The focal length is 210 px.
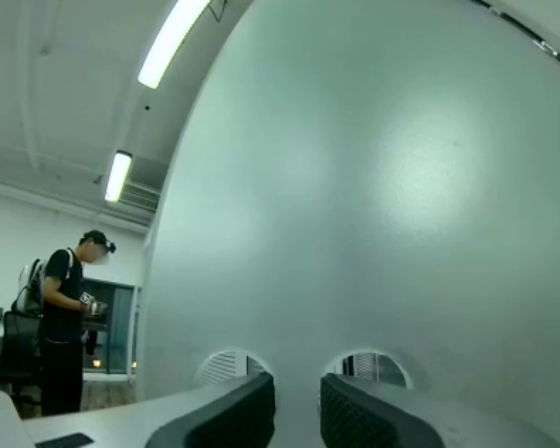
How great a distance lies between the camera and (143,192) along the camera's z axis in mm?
3703

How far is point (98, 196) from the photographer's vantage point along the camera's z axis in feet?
11.20

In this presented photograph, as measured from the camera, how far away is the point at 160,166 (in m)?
3.62

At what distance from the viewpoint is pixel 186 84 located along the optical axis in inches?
96.60

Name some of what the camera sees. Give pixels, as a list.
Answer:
- person [65, 314]
- glass door [404, 186]

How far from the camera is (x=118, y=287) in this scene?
349.8 centimetres

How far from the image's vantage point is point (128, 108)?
2.48 meters

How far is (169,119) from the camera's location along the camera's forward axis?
9.421 ft

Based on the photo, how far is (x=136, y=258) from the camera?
12.902 feet
